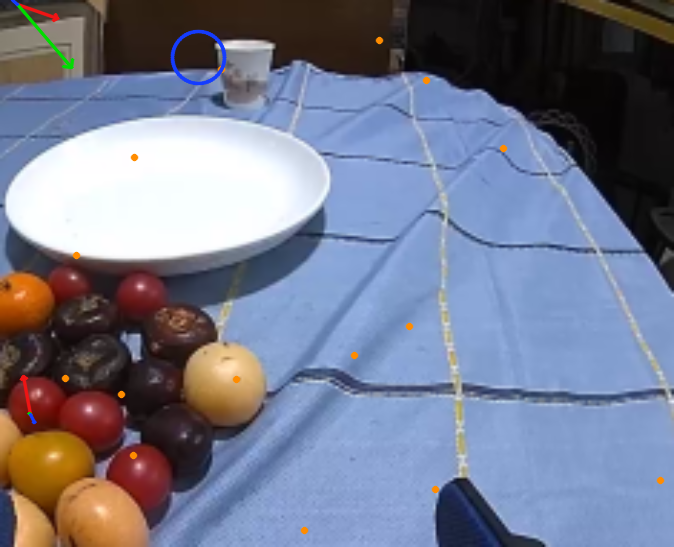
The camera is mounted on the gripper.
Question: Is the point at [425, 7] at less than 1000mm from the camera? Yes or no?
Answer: No.

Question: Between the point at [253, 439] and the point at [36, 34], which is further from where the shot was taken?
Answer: The point at [36, 34].

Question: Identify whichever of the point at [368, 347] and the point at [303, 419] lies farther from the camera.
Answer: The point at [368, 347].

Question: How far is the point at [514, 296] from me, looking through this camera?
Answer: ~362mm.

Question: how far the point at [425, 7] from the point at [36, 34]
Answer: ~1110mm.

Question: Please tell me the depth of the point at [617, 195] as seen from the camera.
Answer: ~1513mm.

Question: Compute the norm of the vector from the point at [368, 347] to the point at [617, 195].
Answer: ~1548mm.

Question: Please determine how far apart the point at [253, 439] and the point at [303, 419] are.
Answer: ~28mm.

